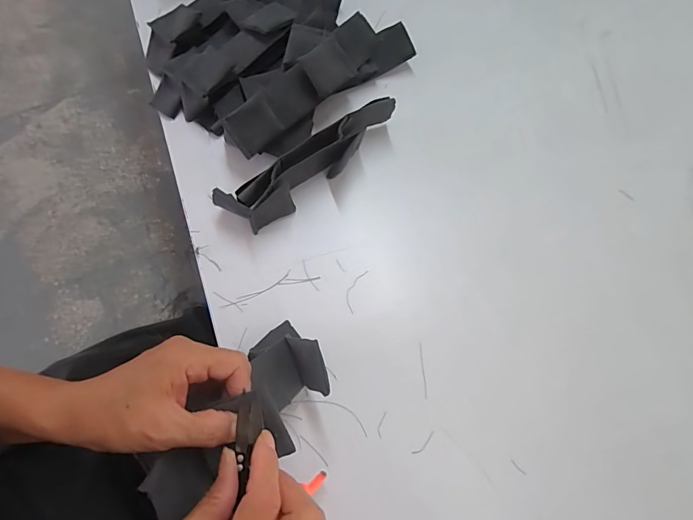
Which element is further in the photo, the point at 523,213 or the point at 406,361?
the point at 523,213

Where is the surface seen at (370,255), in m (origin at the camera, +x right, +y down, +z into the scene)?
(0.022, -0.004, 0.402)

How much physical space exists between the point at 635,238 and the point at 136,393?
1.511 ft

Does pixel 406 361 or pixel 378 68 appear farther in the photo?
pixel 378 68

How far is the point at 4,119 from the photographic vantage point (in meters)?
1.538

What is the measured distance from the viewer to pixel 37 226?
1.291m

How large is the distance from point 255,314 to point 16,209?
1446mm

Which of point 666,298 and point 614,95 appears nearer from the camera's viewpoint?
point 666,298

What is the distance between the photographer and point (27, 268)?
122.9 centimetres

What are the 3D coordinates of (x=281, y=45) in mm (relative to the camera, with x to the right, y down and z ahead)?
(-75, -241, 452)

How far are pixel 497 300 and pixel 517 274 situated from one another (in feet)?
0.110

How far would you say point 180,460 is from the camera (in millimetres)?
231

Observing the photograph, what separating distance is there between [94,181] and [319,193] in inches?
50.37

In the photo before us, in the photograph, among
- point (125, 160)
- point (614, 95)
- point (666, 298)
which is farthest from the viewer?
point (125, 160)

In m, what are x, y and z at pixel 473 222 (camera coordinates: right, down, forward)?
(0.125, -0.037, 0.423)

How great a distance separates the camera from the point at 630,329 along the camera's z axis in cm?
40.6

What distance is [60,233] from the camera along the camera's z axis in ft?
4.181

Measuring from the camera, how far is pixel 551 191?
43.9 cm

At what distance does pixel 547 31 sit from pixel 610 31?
2.79 inches

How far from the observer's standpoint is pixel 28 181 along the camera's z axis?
1.372 metres

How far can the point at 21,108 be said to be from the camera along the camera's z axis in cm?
154.8

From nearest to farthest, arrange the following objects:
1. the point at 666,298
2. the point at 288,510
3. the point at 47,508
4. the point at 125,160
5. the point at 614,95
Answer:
the point at 288,510 → the point at 47,508 → the point at 666,298 → the point at 614,95 → the point at 125,160

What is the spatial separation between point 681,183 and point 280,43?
437mm
